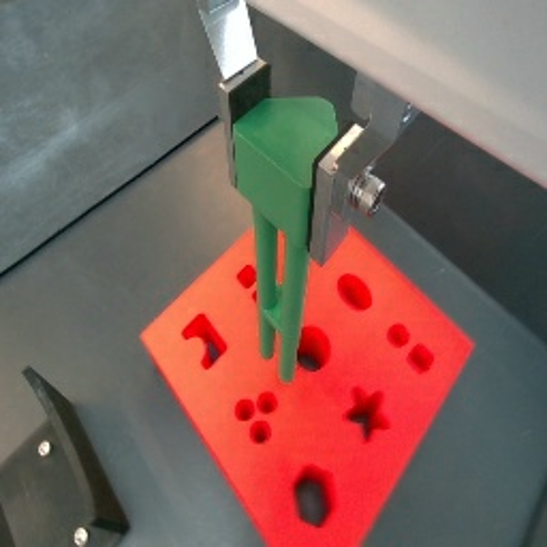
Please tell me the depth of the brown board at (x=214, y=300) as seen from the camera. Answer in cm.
No brown board visible.
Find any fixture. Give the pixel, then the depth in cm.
(x=48, y=475), 30.5 cm
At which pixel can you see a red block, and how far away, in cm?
(x=323, y=385), 30.0 cm
